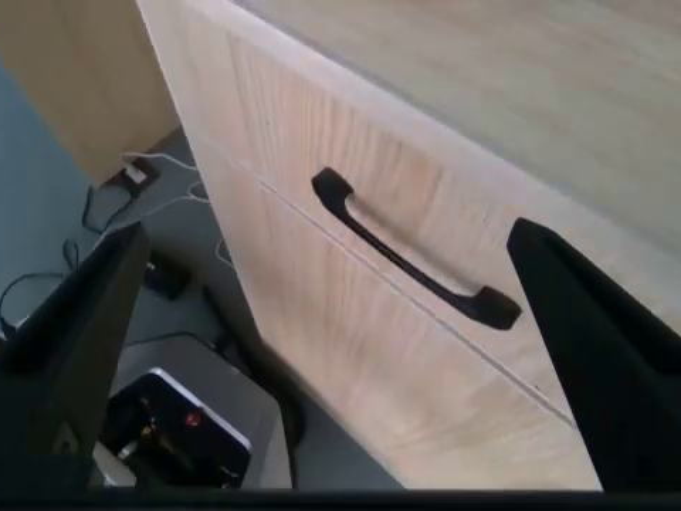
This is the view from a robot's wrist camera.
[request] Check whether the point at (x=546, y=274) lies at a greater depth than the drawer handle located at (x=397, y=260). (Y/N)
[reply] N.
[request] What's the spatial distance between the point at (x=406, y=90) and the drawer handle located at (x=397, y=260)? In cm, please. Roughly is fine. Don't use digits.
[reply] Eleven centimetres.
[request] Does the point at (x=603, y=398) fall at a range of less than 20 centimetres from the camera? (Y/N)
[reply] Y.
